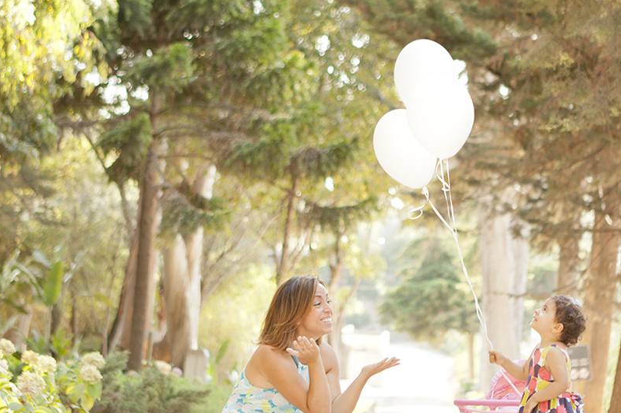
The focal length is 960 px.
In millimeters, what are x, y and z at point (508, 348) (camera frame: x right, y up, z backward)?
(5542, -3999, -26649)

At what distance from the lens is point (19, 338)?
13282mm

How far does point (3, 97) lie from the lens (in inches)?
403

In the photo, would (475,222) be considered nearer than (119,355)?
No

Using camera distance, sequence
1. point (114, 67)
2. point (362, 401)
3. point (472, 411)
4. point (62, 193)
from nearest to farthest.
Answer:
point (472, 411) → point (114, 67) → point (62, 193) → point (362, 401)

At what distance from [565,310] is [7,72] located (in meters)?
5.19

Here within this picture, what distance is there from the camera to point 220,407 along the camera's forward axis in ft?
40.1

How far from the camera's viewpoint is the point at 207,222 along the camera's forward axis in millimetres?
13624

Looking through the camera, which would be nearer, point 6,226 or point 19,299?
point 19,299

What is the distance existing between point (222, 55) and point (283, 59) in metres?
1.19

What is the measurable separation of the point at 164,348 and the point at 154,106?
10208 mm

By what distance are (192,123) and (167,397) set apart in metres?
4.46

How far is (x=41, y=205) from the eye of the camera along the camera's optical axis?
24.6m

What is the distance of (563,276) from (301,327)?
52.6 feet

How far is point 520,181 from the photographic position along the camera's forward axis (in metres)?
15.3

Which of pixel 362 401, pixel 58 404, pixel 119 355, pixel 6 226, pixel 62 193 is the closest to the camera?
pixel 58 404

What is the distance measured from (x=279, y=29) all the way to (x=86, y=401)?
246 inches

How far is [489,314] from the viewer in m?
26.0

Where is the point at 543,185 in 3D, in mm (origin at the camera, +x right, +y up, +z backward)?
(4157, 374, -16882)

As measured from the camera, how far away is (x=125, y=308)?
16390mm

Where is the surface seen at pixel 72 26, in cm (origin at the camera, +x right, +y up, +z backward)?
(-204, 156, -850)

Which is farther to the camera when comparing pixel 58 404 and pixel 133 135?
pixel 133 135

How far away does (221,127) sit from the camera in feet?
43.9
